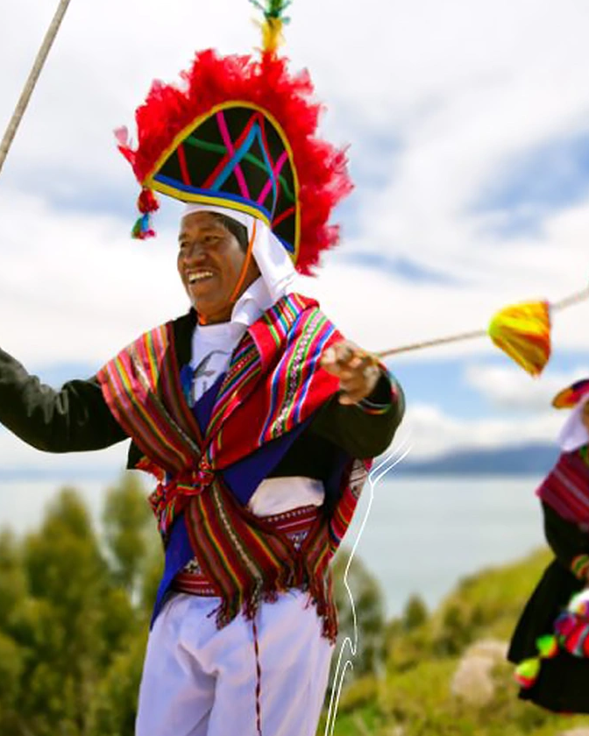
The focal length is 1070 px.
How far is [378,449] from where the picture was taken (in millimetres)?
2759

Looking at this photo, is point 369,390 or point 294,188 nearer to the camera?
point 369,390

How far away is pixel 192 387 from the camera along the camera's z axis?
3.03 meters

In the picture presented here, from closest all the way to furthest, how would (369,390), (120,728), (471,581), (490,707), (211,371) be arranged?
1. (369,390)
2. (211,371)
3. (490,707)
4. (120,728)
5. (471,581)

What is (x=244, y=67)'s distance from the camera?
121 inches

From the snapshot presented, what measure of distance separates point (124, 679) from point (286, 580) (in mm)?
18231

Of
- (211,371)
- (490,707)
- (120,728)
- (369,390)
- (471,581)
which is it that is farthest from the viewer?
(471,581)

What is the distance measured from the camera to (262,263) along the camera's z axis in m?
2.96

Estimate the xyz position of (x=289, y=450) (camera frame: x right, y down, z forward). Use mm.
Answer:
(-13, 225, 2924)

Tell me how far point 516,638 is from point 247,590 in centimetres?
287

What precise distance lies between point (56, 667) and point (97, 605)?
1.67 metres

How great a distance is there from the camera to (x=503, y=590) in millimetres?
20452

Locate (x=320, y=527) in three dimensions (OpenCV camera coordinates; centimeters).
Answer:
(7, 44, 301)

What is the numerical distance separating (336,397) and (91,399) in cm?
76

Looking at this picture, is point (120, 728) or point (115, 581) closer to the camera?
point (120, 728)

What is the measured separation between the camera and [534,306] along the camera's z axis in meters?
2.73

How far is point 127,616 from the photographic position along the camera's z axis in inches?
940

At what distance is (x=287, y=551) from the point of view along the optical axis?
2903mm

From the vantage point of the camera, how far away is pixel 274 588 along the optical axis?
2.88m

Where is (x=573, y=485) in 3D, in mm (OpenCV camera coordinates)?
(1333, 563, 5149)

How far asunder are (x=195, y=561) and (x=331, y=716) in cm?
95

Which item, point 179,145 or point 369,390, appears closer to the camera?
point 369,390

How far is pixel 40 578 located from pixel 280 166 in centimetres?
2314
